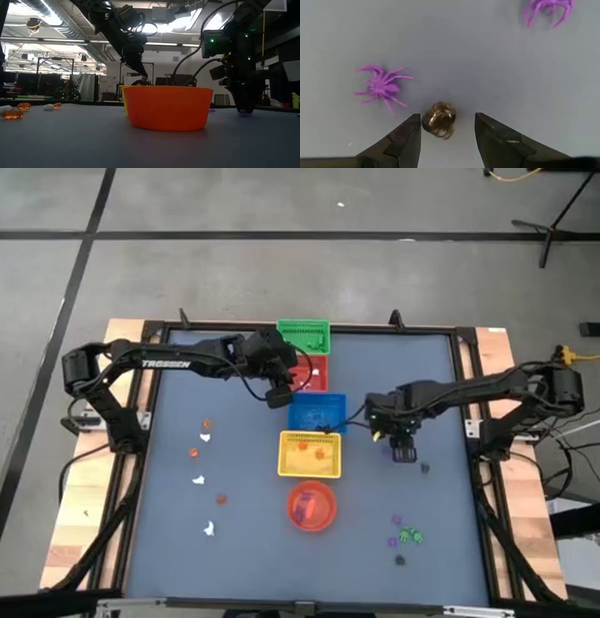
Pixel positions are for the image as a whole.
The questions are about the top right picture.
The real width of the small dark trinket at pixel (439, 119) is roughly 1.8cm.
